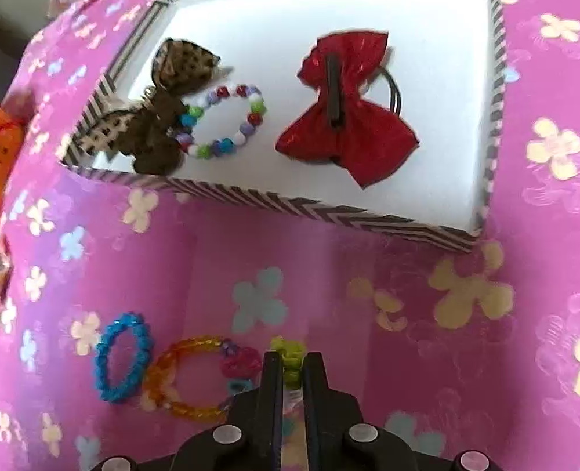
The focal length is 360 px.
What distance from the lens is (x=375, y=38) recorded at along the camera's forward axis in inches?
7.94

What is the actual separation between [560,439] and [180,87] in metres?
0.354

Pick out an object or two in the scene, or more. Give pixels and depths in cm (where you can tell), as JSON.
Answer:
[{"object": "striped tray", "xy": [492, 105]}, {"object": "multicolour bead bracelet", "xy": [222, 122]}, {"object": "green bead strand", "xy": [290, 351]}, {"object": "leopard-print bow", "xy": [164, 105], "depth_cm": 26.3}, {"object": "red bow", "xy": [344, 109], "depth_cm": 19.7}]

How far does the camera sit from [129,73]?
12.31 inches

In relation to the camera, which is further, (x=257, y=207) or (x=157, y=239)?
(x=157, y=239)

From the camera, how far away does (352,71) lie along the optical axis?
202mm

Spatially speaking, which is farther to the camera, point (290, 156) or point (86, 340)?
point (86, 340)

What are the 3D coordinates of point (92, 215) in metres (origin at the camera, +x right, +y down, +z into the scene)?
(-0.178, -0.022, 0.289)

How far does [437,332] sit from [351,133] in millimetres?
115

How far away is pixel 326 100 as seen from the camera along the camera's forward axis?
0.664 ft

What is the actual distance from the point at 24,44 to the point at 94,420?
1657mm

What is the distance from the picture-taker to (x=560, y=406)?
4.95 inches

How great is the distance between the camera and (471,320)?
0.520 ft

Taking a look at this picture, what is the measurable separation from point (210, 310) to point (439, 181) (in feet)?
0.507

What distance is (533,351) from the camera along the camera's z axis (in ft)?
0.463

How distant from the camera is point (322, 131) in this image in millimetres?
202

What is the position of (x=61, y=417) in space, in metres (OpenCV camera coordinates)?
(-0.203, 0.155, 0.238)
